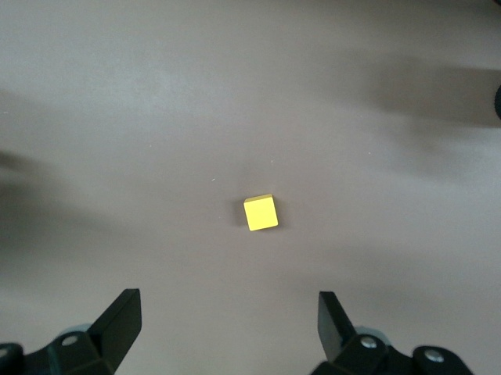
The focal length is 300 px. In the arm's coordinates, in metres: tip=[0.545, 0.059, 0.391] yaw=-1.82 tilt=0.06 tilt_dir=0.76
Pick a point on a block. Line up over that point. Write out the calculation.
Block: pixel (261, 213)
Where the gripper would land: (255, 206)
Error right in the picture ≈ 0.009 m
Error up in the picture ≈ -0.012 m
Picture right, in the arm's axes = (cos(yaw), sin(yaw)) = (cos(-1.82), sin(-1.82)) = (-0.247, -0.969)
Picture up, in the arm's axes = (-sin(yaw), cos(yaw)) = (0.969, -0.247)
Move = error right × picture right + error up × picture up = 0.009 × (-0.247, -0.969) + (-0.012) × (0.969, -0.247) = (-0.014, -0.006) m
New position = tip + move = (0.545, 0.059) + (-0.014, -0.006) = (0.531, 0.053) m
Length of the move = √((-0.014)² + (-0.006)²) = 0.015 m
Already lined up (within 0.02 m)? 0.015 < 0.02, so yes
